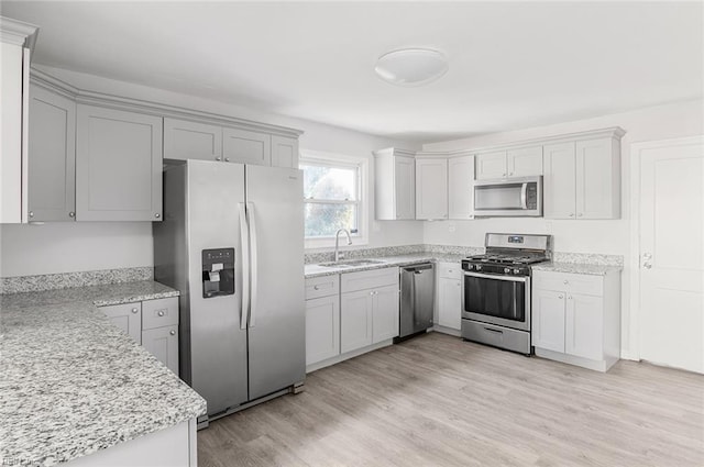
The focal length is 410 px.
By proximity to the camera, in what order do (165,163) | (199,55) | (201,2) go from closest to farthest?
(201,2) → (199,55) → (165,163)

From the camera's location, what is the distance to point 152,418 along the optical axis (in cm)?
101

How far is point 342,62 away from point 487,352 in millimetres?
3137

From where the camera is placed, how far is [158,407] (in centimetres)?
106

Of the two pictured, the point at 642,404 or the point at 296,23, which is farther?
the point at 642,404

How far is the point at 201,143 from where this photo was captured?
122 inches

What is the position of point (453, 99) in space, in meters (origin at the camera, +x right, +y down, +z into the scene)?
(0.87, -1.15, 3.48)

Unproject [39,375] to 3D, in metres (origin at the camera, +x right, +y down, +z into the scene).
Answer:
(-0.98, 0.44, 1.27)

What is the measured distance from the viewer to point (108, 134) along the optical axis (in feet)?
8.82

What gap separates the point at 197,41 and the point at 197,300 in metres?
1.58

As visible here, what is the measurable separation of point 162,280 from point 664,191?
14.4ft

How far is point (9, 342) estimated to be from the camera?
1599mm

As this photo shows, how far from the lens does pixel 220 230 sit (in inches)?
108

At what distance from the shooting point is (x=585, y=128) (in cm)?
420

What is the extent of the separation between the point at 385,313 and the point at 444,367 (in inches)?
31.7

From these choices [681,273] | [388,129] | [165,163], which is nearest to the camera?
[165,163]

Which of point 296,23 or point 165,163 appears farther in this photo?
point 165,163

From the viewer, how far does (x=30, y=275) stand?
2.65 m

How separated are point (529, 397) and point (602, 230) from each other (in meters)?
1.99

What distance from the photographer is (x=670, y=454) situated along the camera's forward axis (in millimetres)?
2348

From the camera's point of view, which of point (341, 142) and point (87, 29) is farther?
point (341, 142)

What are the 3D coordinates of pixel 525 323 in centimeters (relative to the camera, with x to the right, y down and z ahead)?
(172, 90, 403)

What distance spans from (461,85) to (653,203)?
7.39ft
